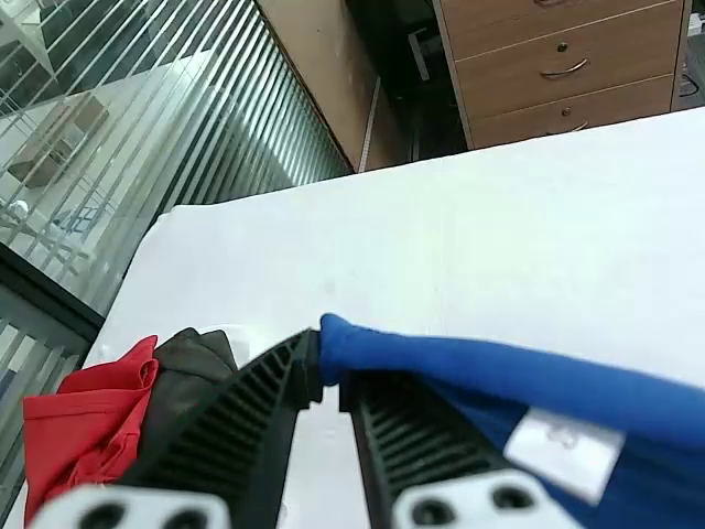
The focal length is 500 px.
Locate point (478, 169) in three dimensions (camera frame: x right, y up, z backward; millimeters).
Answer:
(136, 102, -537)

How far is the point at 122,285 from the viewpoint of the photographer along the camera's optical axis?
0.64 metres

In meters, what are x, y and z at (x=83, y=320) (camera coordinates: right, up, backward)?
(-0.324, -0.068, -0.603)

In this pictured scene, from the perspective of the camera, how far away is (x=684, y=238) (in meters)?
0.40

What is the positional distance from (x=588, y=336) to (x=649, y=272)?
0.243 ft

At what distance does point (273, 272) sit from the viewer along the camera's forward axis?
551 millimetres

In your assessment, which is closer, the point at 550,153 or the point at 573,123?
the point at 550,153

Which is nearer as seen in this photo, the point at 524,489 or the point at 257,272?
the point at 524,489

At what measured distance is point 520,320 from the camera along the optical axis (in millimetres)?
409

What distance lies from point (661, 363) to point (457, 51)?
1.13 m

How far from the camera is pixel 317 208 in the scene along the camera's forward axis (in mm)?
593

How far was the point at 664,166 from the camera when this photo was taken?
450mm

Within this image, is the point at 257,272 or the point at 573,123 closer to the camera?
the point at 257,272

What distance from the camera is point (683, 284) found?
379mm

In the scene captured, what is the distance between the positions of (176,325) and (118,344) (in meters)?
0.08

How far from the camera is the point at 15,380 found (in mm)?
534

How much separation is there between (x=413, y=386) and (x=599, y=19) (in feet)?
4.49

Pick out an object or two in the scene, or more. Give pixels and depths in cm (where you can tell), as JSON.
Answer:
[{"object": "black shirt", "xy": [193, 353], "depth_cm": 41.8}, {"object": "red shirt", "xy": [77, 423]}, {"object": "blue shirt", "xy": [496, 369]}]
